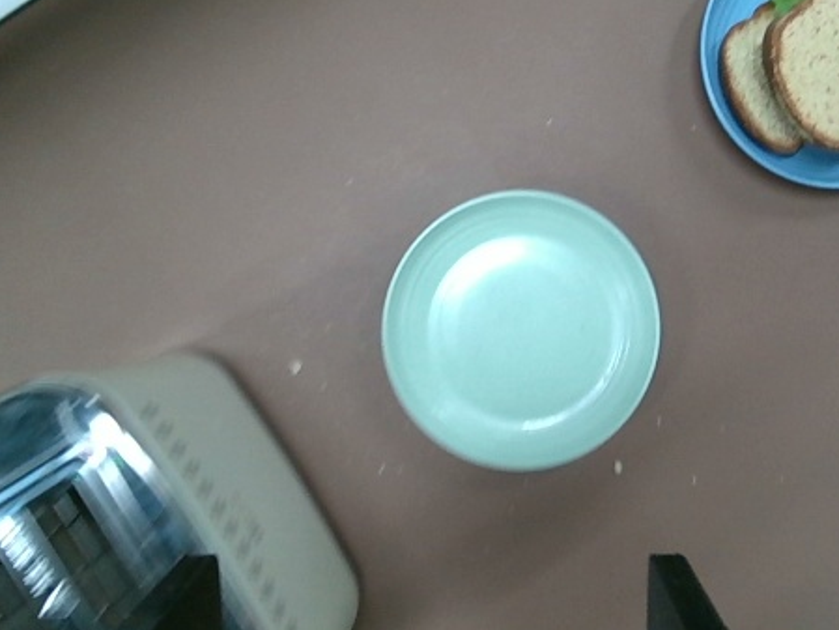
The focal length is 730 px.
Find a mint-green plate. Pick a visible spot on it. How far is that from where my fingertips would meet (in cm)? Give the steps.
Where the fingertips would meet: at (437, 570), depth ≈ 16.4 cm
Mint-green plate: at (520, 326), depth ≈ 53.5 cm
Ahead = object depth - fingertip depth = 53.5 - 16.4 = 37.1 cm
Right of the fingertips ≈ 3.8 cm
Down from the fingertips ≈ -4.0 cm
Distance = sqrt(ahead^2 + right^2 + down^2) = sqrt(37.1^2 + 3.8^2 + (-4.0)^2) = 37.5 cm
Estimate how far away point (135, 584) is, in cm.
39.5
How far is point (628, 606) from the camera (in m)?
0.545
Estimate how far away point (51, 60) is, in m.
0.541
